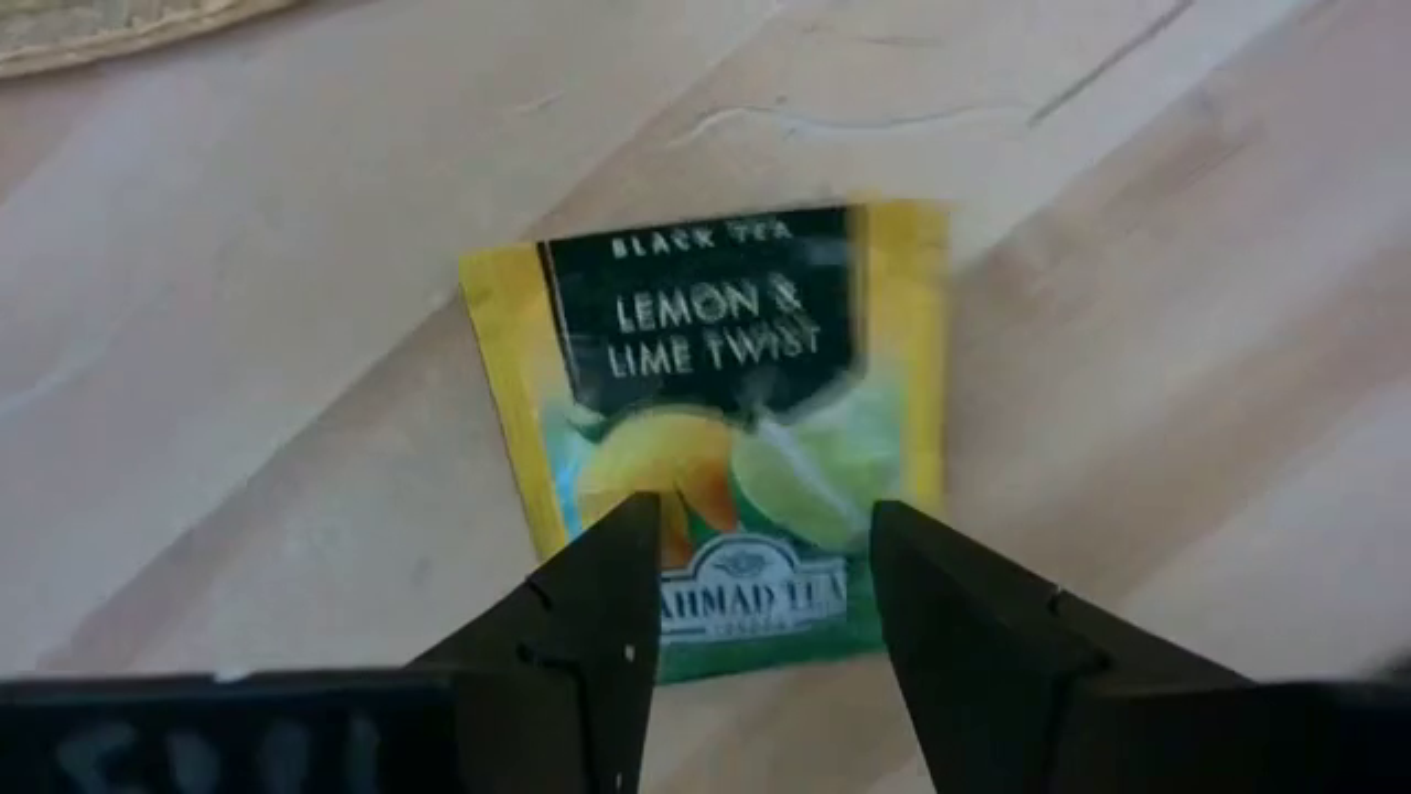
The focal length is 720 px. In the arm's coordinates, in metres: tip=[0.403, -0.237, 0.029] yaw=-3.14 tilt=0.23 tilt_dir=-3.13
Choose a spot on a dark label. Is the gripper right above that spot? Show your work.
Dark label: at (702, 307)
Going straight down, the gripper lands at: (777, 528)
Error right in the image ~ -0.010 m
Error up in the image ~ 0.034 m
Image right, in the arm's axes = (cos(yaw), sin(yaw)) = (cos(-3.14), sin(-3.14)) = (-1.000, -0.002)
Image up, in the arm's axes = (-sin(yaw), cos(yaw)) = (0.002, -1.000)
Move = error right * image right + error up * image up = -0.010 * (-1.000, -0.002) + 0.034 * (0.002, -1.000) = (0.010, -0.034) m
Target = tip + move = (0.403, -0.237) + (0.010, -0.034) = (0.413, -0.271) m
Distance to move = sqrt(0.010**2 + (-0.034)**2) = 0.035 m
Lined up (within 0.02 m)? 0.035 >= 0.02, so no
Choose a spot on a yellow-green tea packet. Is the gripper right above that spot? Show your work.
Yellow-green tea packet: at (713, 349)
Going straight down, the gripper lands at: (777, 528)
Error right in the image ~ -0.009 m
Error up in the image ~ 0.028 m
Image right, in the arm's axes = (cos(yaw), sin(yaw)) = (cos(-3.14), sin(-3.14)) = (-1.000, -0.002)
Image up, in the arm's axes = (-sin(yaw), cos(yaw)) = (0.002, -1.000)
Move = error right * image right + error up * image up = -0.009 * (-1.000, -0.002) + 0.028 * (0.002, -1.000) = (0.009, -0.028) m
Target = tip + move = (0.403, -0.237) + (0.009, -0.028) = (0.412, -0.265) m
Distance to move = sqrt(0.009**2 + (-0.028)**2) = 0.029 m
Lined up (within 0.02 m)? 0.029 >= 0.02, so no
